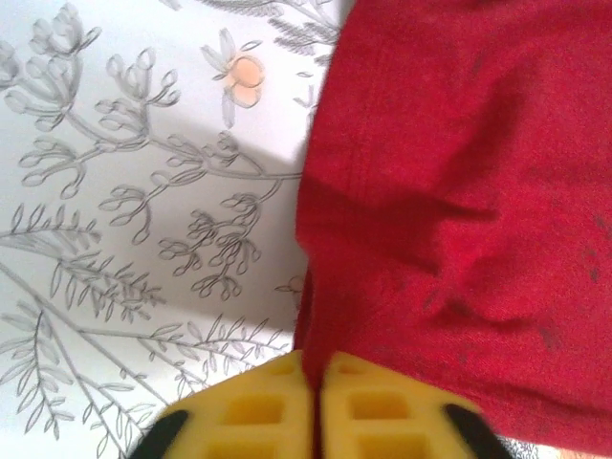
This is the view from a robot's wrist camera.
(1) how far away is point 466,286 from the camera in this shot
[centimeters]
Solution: 15.3 cm.
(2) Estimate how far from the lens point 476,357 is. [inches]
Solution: 6.1 in.
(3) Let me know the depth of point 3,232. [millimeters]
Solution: 104 mm.
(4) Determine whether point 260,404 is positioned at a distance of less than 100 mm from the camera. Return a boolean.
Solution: True
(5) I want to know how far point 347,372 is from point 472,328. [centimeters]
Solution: 9.6 cm.
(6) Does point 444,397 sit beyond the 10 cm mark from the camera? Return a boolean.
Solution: False
